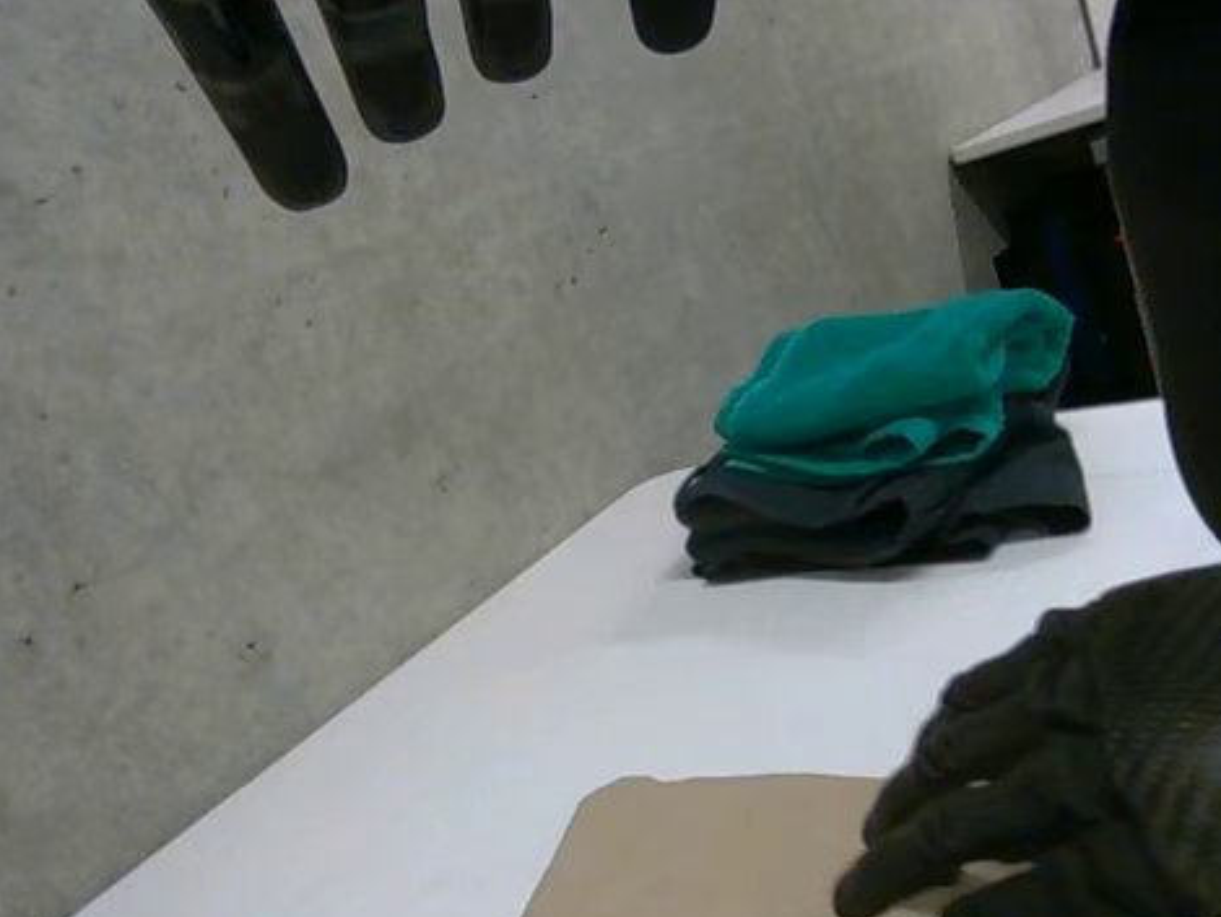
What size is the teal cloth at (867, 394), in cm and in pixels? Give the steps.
Physical size ~ 22.8 cm
Edge pixels: (717, 420), (1060, 362)
Apparent size = sqrt((1060 - 717)**2 + (420 - 362)**2) = 348 px
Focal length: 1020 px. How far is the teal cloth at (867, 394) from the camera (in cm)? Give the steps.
Depth = focal length * physical size / apparent size = 1020 * 22.8 / 348 = 66.8 cm
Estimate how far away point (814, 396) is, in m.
0.65
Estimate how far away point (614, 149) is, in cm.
105.6
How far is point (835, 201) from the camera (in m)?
1.41
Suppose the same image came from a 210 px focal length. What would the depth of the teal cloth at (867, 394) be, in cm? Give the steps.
Depth = focal length * physical size / apparent size = 210 * 22.8 / 348 = 13.8 cm
